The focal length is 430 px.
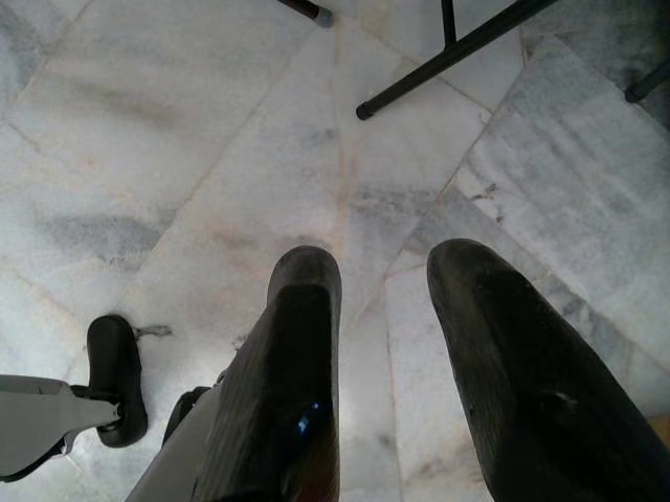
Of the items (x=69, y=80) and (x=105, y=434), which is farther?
(x=69, y=80)

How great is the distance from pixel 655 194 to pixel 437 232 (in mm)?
356

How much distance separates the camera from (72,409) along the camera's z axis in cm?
48.4

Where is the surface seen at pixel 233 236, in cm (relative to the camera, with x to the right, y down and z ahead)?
(-15.4, -1.4, 65.1)

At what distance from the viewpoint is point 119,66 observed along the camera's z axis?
2.169 feet

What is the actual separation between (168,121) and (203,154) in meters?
0.076

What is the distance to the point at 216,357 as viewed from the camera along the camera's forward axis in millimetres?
639

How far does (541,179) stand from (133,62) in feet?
2.188

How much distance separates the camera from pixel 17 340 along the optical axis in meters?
0.644

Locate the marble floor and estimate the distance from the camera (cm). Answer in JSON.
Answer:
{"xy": [157, 136], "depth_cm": 65.8}

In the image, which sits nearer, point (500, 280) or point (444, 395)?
point (500, 280)

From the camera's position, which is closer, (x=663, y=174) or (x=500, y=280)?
(x=500, y=280)

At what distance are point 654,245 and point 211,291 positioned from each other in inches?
27.34

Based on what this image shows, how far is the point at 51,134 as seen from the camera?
657mm

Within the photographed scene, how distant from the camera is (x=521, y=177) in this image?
2.190ft

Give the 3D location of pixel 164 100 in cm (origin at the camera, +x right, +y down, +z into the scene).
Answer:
(-26.4, -22.7, 66.1)

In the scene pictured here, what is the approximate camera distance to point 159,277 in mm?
647

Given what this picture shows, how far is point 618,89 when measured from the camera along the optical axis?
677 mm
